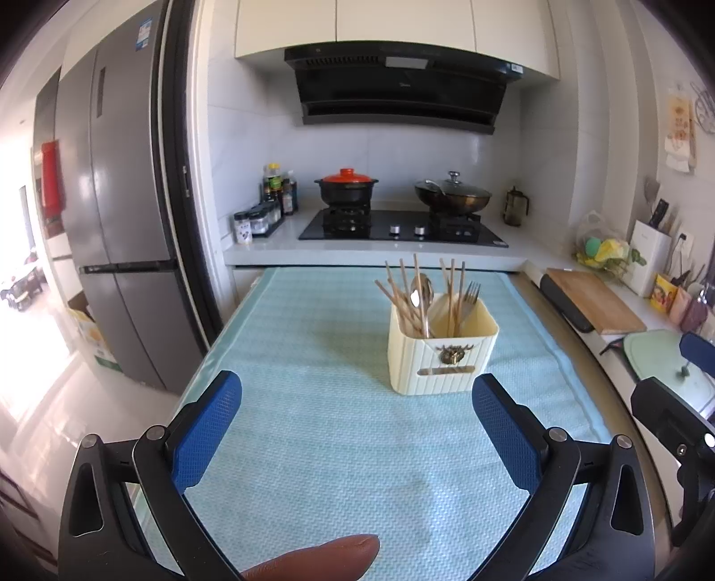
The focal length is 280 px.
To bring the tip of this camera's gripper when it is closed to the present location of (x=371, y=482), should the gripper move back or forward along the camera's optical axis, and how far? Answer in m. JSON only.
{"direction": "forward", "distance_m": 0.172}

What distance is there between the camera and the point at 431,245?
0.869 metres

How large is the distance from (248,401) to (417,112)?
1225 millimetres

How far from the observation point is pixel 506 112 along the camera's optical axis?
0.998 metres

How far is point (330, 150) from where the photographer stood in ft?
3.888

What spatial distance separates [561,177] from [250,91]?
130.2 cm

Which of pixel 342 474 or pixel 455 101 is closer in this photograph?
pixel 342 474

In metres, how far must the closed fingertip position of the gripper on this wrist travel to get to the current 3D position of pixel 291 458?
0.294

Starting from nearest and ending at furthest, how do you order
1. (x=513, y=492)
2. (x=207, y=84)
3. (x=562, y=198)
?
1. (x=513, y=492)
2. (x=207, y=84)
3. (x=562, y=198)

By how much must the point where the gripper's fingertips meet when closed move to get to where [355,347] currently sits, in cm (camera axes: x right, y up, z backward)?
(0.2, -6.8, -41.1)

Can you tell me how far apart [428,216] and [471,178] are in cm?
34.1

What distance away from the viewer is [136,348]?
42.36 inches

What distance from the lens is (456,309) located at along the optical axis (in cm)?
47.1

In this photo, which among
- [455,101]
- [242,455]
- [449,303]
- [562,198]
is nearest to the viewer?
[242,455]

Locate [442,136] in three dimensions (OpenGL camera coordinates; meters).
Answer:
(0.415, 0.759, -1.112)

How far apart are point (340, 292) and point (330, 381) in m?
0.304

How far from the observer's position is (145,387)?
1.238 metres

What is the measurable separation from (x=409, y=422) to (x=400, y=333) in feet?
0.459

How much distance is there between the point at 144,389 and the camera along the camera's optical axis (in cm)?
122.4

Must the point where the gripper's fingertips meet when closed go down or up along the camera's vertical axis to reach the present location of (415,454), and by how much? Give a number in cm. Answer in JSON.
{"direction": "down", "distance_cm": 18.9}

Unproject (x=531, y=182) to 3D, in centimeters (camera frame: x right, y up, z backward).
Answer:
(82.1, 52.7, -101.5)

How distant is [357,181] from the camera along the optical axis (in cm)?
95.5

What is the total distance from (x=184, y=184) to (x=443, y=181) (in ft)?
3.042

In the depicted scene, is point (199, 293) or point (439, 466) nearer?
point (439, 466)

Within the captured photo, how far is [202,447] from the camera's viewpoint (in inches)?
2.89

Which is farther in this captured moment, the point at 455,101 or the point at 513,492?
the point at 455,101

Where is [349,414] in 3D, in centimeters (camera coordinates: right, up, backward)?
(-0.9, -18.5, -40.5)
